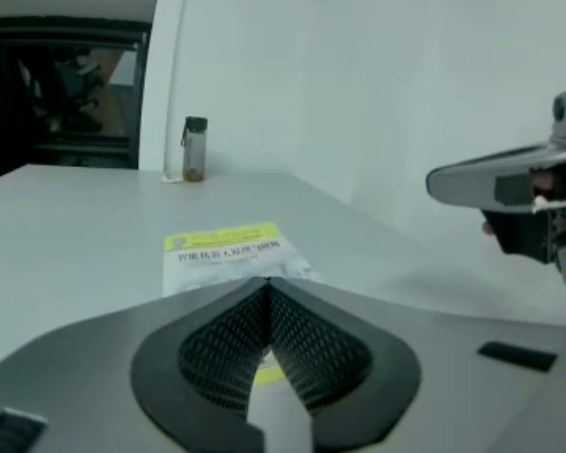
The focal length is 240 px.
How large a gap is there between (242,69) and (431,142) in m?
0.677

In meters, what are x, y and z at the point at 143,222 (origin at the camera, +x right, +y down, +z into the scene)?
(-0.261, 0.002, 0.411)

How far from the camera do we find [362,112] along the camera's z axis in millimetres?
622

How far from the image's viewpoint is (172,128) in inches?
28.64

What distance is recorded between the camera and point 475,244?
0.460 metres

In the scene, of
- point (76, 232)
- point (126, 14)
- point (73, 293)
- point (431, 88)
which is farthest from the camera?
point (126, 14)

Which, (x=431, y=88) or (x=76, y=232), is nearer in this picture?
(x=76, y=232)

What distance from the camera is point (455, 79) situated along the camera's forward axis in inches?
17.14

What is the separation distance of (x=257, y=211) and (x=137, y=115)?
779 mm

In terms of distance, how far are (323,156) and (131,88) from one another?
3.083 ft

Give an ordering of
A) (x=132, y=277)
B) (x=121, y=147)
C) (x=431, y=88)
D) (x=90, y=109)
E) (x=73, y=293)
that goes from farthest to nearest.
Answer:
(x=121, y=147) → (x=90, y=109) → (x=431, y=88) → (x=132, y=277) → (x=73, y=293)

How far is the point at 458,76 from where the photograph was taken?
427 millimetres

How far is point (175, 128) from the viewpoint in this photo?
0.732 metres

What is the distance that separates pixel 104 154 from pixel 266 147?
0.875m

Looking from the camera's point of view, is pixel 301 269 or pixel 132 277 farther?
pixel 301 269

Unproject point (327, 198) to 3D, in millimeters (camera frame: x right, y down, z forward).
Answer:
(138, -82, 723)

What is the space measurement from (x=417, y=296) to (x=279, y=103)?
0.811m

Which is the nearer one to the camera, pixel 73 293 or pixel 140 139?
pixel 73 293

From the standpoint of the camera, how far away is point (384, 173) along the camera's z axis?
0.623 metres

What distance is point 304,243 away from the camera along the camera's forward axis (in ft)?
1.445

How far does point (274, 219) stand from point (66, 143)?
1217 mm

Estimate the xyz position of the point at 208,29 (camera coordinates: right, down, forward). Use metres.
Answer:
(-0.259, -0.679, 0.619)

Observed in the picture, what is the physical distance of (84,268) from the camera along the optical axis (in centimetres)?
26.3
